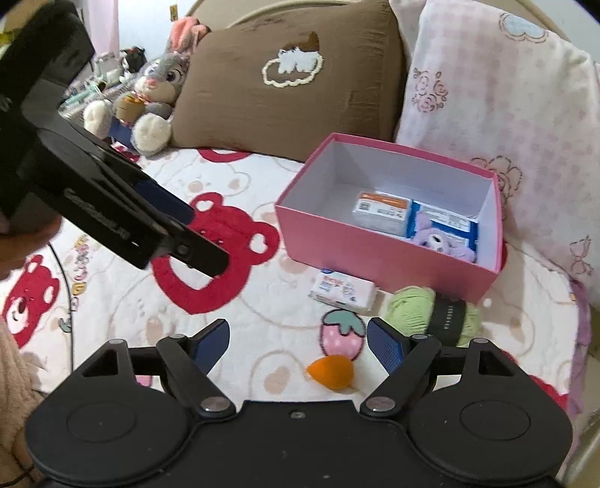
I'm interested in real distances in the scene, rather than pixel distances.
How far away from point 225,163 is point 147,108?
349mm

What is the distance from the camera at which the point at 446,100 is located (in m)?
0.33

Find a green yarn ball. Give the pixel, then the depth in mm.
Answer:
(427, 309), 273 mm

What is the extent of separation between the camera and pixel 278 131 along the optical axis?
21.02 inches

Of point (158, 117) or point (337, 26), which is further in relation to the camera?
point (158, 117)

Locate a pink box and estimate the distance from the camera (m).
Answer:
(375, 259), 0.325 m

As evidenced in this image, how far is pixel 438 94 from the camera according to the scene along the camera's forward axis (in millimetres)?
331

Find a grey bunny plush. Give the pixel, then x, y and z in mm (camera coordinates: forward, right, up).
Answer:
[158,98], at (659, -416, 488)

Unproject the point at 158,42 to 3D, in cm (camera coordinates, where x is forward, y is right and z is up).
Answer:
(95.9, -70.1, 110.3)

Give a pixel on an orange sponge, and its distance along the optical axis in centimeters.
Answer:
[332, 372], 28.7 centimeters

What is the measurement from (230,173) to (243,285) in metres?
0.30

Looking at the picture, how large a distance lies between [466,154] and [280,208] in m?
0.31

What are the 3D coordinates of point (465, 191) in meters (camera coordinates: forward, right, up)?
(0.387, 0.274, 0.114)

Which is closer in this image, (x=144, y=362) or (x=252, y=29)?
(x=144, y=362)

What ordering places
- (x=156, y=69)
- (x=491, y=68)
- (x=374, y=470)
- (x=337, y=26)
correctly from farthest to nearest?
1. (x=156, y=69)
2. (x=337, y=26)
3. (x=491, y=68)
4. (x=374, y=470)

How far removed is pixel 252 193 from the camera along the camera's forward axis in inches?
20.76

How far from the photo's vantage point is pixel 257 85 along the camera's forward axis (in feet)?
1.65

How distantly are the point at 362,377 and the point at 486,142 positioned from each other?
38.0 cm

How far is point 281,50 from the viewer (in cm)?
44.2

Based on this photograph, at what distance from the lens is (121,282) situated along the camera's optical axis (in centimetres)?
41.9

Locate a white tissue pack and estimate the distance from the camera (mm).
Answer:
(341, 287), 360 mm

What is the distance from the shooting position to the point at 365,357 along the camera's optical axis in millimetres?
315
